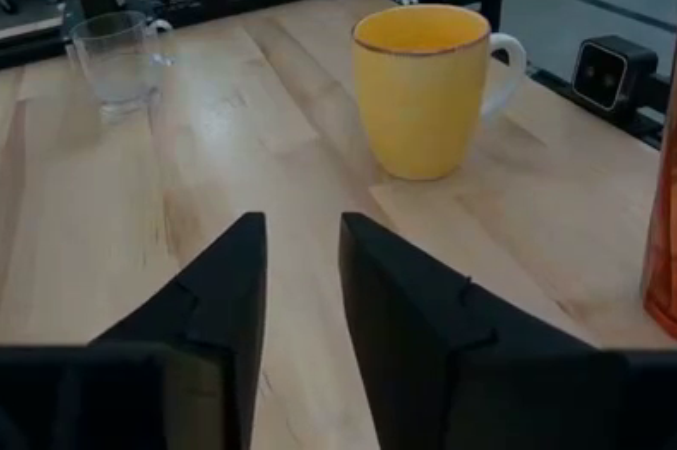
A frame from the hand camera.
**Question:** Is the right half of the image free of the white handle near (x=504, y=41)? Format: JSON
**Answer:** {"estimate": "no"}

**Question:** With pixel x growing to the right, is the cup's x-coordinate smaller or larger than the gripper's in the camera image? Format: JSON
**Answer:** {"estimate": "larger"}

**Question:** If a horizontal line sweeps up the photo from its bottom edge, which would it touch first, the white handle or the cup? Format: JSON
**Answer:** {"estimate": "the cup"}

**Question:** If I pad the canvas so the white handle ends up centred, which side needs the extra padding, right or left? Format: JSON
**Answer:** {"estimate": "right"}

